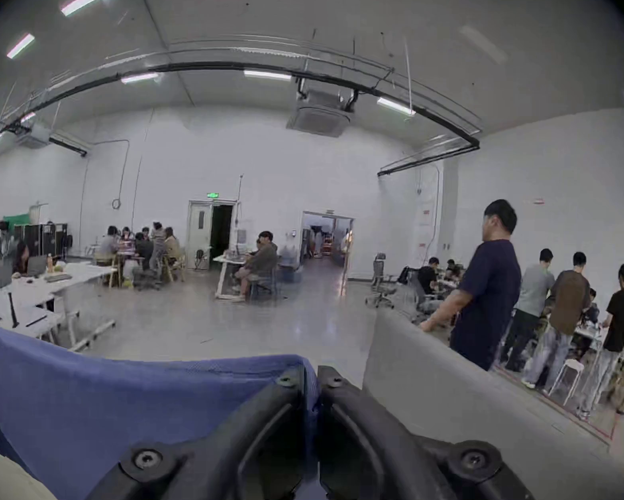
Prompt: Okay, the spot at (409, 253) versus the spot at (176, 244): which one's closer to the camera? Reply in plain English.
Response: The spot at (176, 244) is in front.

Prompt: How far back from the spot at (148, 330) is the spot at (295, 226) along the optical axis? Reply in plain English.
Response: That's about 15.2 feet.

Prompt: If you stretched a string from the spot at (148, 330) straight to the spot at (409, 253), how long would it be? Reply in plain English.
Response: Around 26.0 feet.

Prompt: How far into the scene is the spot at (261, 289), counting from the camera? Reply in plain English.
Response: Looks like 15.3 feet.

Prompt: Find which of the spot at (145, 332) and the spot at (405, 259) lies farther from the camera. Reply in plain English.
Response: the spot at (405, 259)

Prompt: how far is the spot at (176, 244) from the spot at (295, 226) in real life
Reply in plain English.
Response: Just about 11.3 feet.

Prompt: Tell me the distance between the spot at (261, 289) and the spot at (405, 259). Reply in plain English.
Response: roughly 17.8 feet

